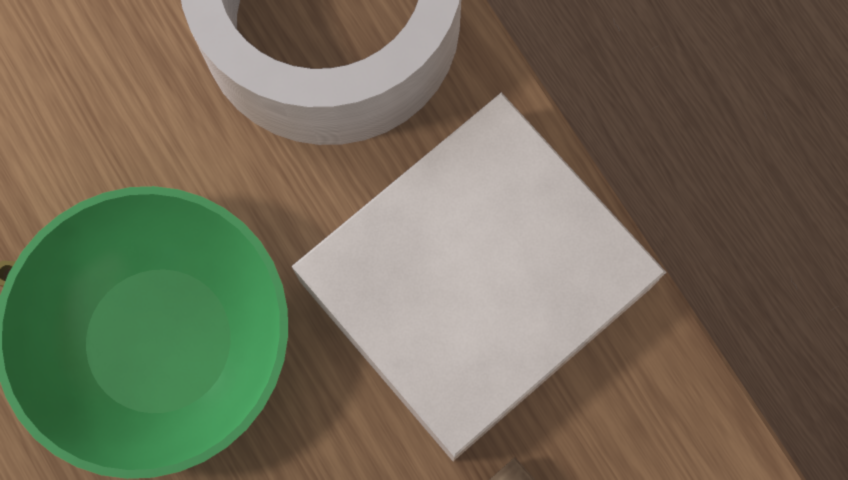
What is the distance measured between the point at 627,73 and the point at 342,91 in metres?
0.96

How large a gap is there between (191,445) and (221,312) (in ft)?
0.18

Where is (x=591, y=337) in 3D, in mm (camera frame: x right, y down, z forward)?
(60, 35, 464)

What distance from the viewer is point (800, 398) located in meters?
1.31

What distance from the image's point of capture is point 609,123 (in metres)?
1.37

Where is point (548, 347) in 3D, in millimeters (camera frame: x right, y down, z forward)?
(44, 38, 462)

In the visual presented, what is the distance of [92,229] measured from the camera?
48.3 cm

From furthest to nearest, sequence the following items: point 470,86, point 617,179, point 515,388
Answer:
1. point 617,179
2. point 470,86
3. point 515,388

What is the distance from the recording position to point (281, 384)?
19.42 inches

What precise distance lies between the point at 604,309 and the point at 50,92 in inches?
9.31

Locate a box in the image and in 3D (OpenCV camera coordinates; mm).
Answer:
(477, 275), at (19, 13, 468)

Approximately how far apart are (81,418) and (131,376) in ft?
0.08

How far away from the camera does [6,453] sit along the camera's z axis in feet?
1.60

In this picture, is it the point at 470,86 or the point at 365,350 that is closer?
the point at 365,350

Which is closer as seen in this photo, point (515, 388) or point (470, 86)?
point (515, 388)

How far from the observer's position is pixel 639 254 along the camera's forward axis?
18.47 inches

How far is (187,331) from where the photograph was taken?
494 millimetres

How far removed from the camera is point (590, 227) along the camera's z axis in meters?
0.47
